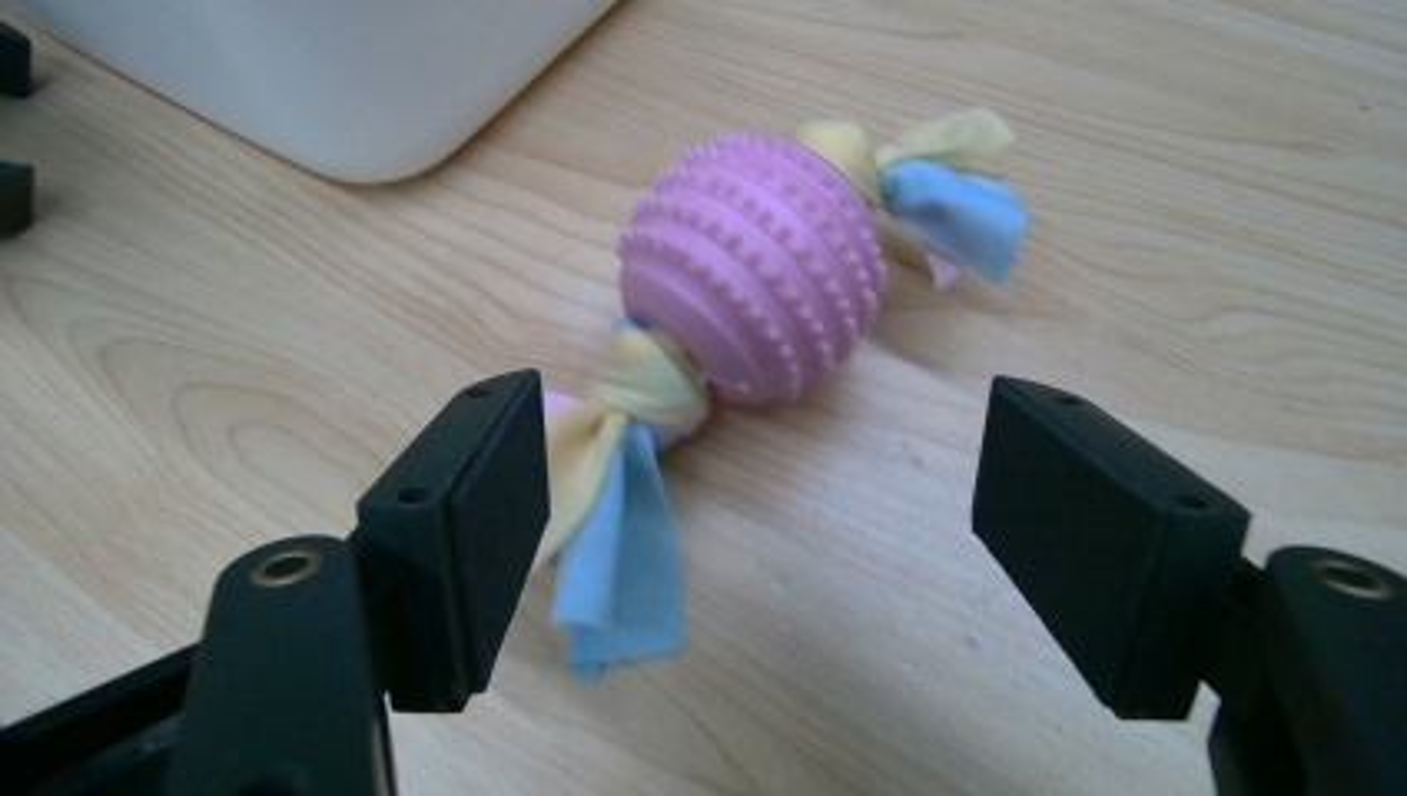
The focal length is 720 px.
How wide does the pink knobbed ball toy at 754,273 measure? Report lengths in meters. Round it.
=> 0.05
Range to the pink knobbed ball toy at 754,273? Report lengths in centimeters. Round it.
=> 13
